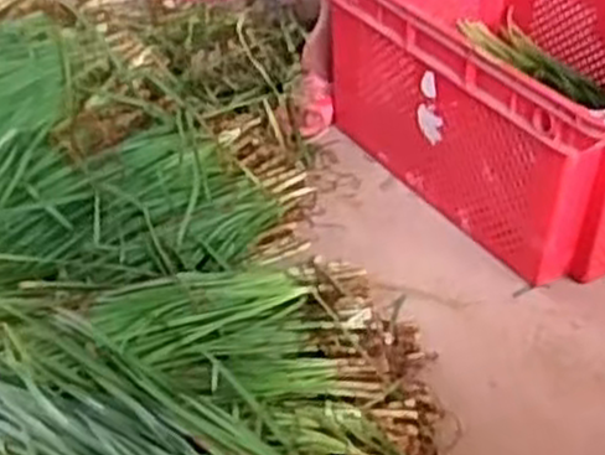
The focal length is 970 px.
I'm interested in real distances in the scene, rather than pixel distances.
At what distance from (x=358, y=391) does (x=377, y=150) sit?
0.631 metres

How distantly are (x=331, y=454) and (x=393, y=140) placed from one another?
0.698 meters

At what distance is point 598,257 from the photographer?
1349mm

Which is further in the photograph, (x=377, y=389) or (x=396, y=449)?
(x=377, y=389)

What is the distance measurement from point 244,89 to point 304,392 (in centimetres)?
76.3

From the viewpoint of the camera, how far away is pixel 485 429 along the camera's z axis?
1161mm

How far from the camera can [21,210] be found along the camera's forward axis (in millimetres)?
1309

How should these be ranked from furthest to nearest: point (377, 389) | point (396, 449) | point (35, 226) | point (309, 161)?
point (309, 161) → point (35, 226) → point (377, 389) → point (396, 449)

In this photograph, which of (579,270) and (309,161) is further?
(309,161)

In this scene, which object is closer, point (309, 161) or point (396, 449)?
point (396, 449)

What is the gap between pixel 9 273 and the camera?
1.250 m

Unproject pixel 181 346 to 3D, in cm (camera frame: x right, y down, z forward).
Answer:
(-12.4, 12.5, 102.1)

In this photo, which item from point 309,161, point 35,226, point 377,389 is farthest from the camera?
point 309,161

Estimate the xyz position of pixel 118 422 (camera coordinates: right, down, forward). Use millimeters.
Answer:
(-169, 181, 908)

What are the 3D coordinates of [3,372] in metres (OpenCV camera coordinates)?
(-0.300, 0.148, 1.008)

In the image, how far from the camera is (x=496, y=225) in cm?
136.9

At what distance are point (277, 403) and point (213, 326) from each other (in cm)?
11.6

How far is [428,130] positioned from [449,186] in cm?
9.0

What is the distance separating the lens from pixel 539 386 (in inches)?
47.43

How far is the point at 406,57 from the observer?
138.8 centimetres

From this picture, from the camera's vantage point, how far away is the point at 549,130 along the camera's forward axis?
1.180 meters

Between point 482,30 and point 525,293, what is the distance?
0.491m

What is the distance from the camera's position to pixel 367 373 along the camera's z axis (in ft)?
3.351
